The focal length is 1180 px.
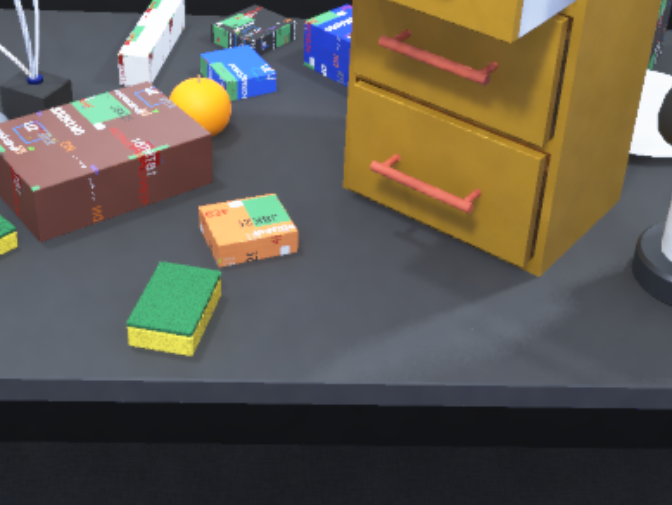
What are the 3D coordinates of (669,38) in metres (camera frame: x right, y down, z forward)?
(0.483, -0.309, 1.680)

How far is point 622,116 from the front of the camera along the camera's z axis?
123.1 centimetres

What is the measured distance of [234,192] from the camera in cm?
131.6

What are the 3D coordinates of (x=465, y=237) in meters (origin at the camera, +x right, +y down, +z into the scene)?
(0.137, -0.016, 1.237)

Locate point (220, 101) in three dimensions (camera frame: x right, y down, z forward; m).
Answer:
(-0.135, -0.177, 1.370)

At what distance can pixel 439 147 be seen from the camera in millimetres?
1201

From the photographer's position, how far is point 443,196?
3.878ft

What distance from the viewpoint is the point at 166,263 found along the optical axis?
1159mm

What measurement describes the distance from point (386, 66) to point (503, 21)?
0.245 m

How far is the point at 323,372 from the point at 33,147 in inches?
16.39

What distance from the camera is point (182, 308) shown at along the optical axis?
43.51 inches

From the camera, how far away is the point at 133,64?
148.1cm

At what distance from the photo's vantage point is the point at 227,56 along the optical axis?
4.983 feet

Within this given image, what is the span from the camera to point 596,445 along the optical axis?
2.270 metres
